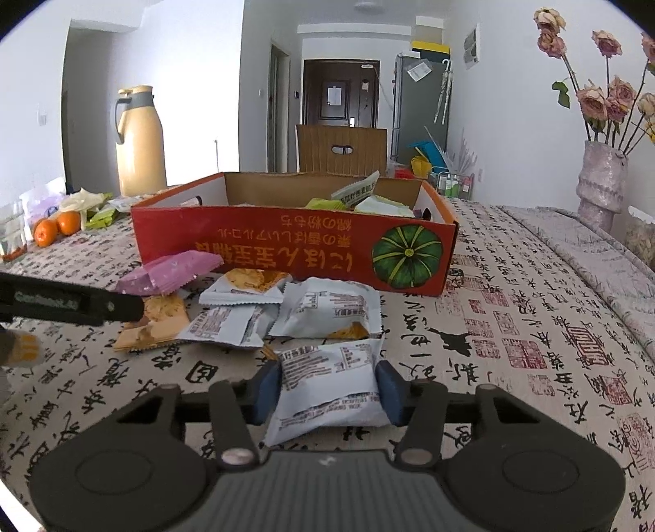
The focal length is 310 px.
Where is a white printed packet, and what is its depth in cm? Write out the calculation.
Position in the image: (317, 307)
Endpoints: (281, 306), (380, 310)
Size in the image = sqrt((380 - 281)^2 + (310 - 306)^2) = 99 px
True size: about 6.9 cm
Depth = focal length * true size / size in the image = 310 * 6.9 / 99 = 21.6 cm
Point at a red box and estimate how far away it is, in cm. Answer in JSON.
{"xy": [394, 253], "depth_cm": 24.7}
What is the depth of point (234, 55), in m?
2.07
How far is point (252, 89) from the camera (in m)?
2.53
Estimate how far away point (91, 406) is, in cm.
13.6
